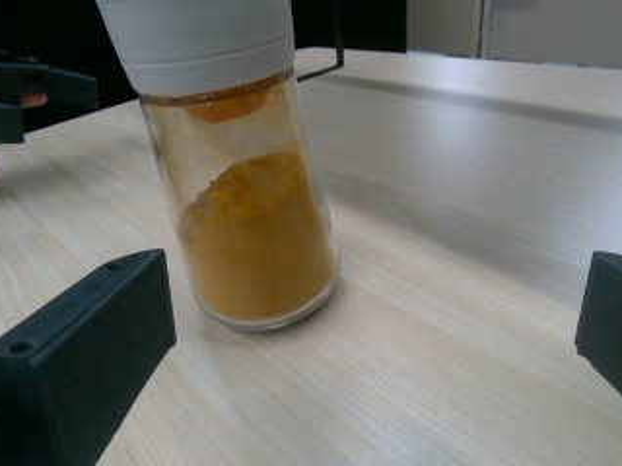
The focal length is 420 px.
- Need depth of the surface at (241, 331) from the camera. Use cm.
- 20.5 cm.
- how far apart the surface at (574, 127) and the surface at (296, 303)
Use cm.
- I'd say 30.2 cm.
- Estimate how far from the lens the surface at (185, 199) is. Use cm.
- The surface at (185, 199) sits about 17.0 cm away.
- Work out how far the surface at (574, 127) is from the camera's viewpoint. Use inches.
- Close to 13.6 in.
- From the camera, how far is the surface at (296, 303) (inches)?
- Close to 7.6 in.
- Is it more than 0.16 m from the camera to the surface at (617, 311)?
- nope
